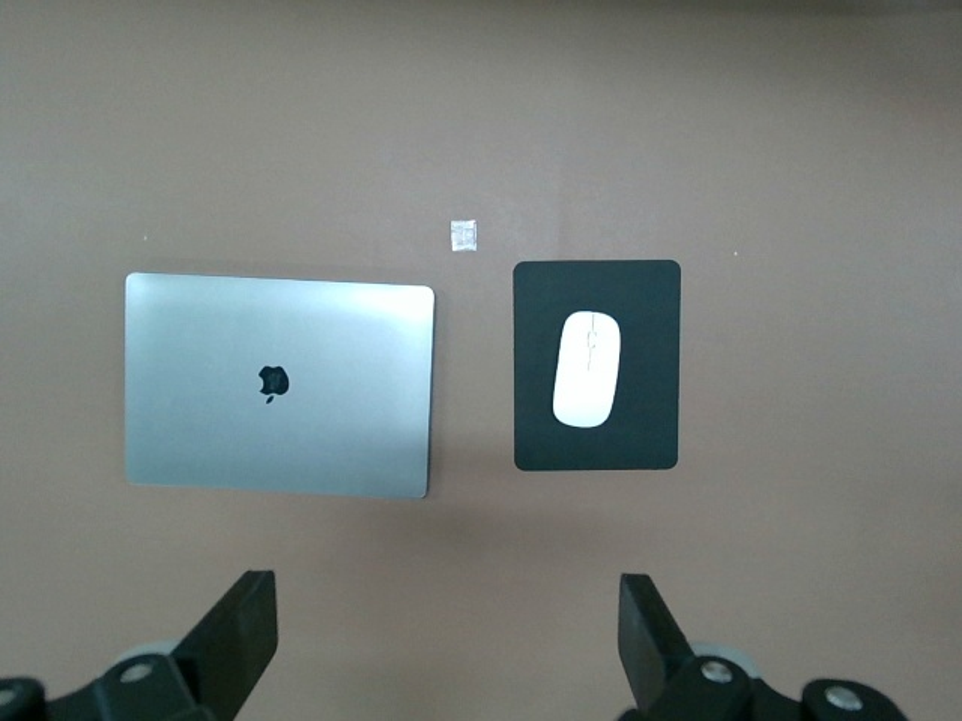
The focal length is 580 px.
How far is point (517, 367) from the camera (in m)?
0.576
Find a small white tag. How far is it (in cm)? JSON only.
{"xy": [465, 235], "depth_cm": 56.7}
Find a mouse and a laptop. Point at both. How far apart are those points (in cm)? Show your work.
Mouse: pixel (588, 367), depth: about 57.5 cm
Laptop: pixel (278, 385), depth: about 57.1 cm
Gap across the image: about 30.5 cm
Depth gap = 57.5 - 57.1 = 0.4 cm
Total distance = sqrt(gap across the image^2 + depth gap^2) = sqrt(30.5^2 + 0.4^2) = 30.5 cm
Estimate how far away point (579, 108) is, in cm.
55.6
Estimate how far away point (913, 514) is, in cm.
58.4
